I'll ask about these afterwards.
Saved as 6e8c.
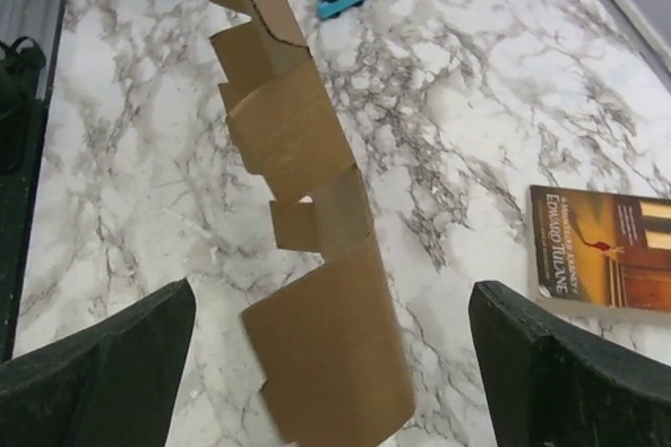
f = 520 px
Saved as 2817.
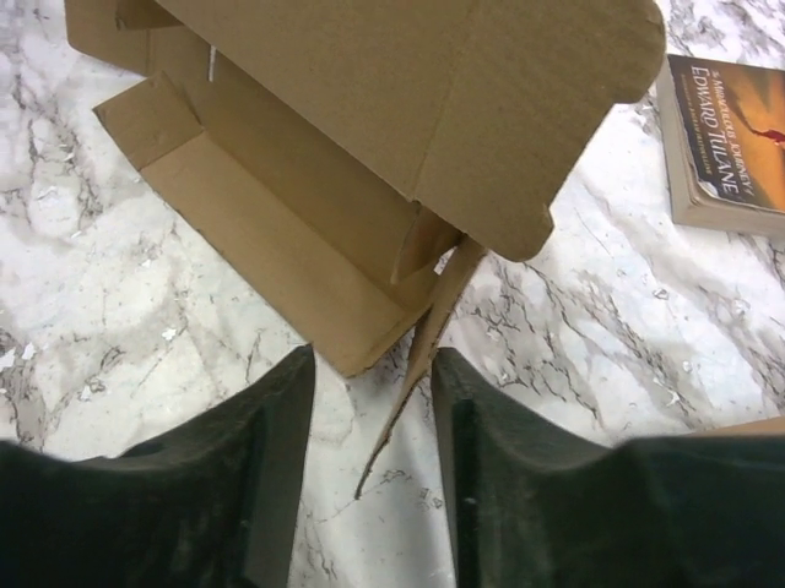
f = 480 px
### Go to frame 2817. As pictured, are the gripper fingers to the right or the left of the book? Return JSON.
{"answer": "left"}

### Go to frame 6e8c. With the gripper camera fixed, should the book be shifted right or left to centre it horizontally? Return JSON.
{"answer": "left"}

